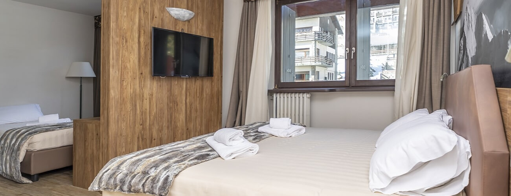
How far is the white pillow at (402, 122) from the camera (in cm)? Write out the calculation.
Edges: (375, 144), (428, 110)
Actual size ≈ 43.0 cm
Apparent size = √((428 - 375)² + (144 - 110)²) = 63 px
Focal length ≈ 330 px
Distance = focal length × actual size / apparent size = 330 × 43.0 / 63 = 225.2 cm
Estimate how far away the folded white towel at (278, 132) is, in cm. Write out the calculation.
Edges: (257, 130), (305, 131)
Actual size ≈ 38.6 cm
Apparent size = √((305 - 257)² + (131 - 130)²) = 48 px
Distance = focal length × actual size / apparent size = 330 × 38.6 / 48 = 265.4 cm
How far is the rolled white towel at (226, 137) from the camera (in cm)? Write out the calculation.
Edges: (213, 137), (243, 137)
Actual size ≈ 18.1 cm
Apparent size = 243 - 213 = 30 px
Distance = focal length × actual size / apparent size = 330 × 18.1 / 30 = 199.1 cm
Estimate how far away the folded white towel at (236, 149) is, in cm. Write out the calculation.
Edges: (206, 142), (258, 146)
Actual size ≈ 29.5 cm
Apparent size = √((258 - 206)² + (146 - 142)²) = 52 px
Distance = focal length × actual size / apparent size = 330 × 29.5 / 52 = 187.2 cm
